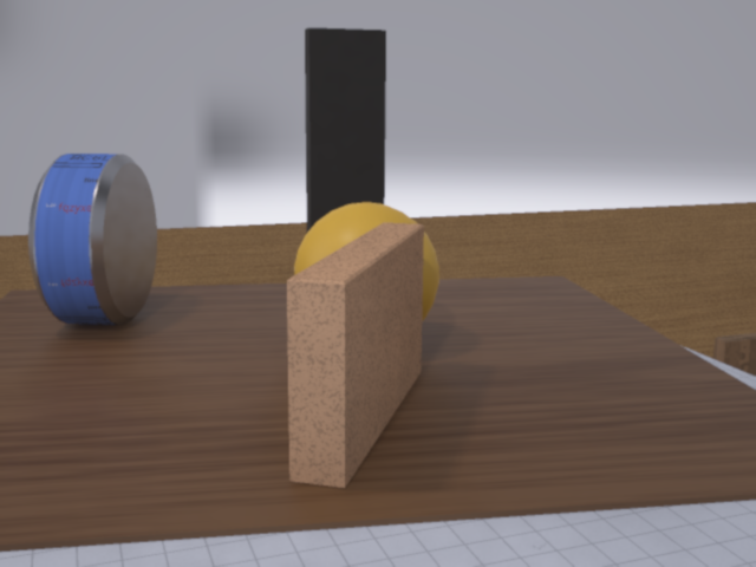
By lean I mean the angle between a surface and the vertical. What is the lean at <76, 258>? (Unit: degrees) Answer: 3
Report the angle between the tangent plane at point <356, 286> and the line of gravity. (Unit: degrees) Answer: 0
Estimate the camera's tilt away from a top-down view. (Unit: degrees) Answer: 77
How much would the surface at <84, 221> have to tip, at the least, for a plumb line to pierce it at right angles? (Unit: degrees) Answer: 69
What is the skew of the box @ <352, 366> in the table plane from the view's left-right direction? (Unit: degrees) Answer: 76
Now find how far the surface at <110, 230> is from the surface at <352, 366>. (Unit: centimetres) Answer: 19.1
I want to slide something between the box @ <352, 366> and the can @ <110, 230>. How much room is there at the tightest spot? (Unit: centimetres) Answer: 13.1
